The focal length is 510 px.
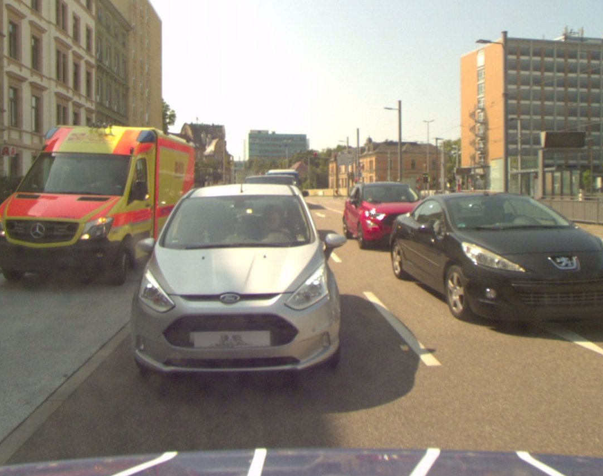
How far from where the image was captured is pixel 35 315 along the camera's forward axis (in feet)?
21.1

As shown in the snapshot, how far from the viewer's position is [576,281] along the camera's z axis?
5143mm

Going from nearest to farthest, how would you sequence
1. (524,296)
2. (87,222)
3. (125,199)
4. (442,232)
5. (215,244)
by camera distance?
1. (524,296)
2. (215,244)
3. (442,232)
4. (87,222)
5. (125,199)

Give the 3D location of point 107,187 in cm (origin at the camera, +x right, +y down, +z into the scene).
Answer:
(-367, -95, 923)

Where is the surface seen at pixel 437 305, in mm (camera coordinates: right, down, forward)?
(1781, 886, 7190)

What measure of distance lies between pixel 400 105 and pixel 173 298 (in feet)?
141

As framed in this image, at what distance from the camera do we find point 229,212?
5.24 m

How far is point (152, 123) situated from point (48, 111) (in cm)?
2656

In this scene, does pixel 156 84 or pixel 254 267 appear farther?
pixel 156 84

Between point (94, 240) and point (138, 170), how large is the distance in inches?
85.9

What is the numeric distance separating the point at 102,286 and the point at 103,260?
1210 millimetres

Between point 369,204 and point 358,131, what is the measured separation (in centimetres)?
5293

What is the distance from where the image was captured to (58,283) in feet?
23.5

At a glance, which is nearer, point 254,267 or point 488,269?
point 254,267

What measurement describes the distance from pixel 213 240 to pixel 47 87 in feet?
93.7

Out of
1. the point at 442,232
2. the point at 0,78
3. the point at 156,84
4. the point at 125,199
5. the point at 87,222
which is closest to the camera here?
the point at 442,232

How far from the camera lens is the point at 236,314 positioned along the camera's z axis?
3.72m

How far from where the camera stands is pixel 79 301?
7.36 m

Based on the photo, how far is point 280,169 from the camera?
39.9m

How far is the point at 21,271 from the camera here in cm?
694

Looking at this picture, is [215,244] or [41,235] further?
[41,235]

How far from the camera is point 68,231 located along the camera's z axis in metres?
7.03

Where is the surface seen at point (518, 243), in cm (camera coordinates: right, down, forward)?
(231, 4, 577)
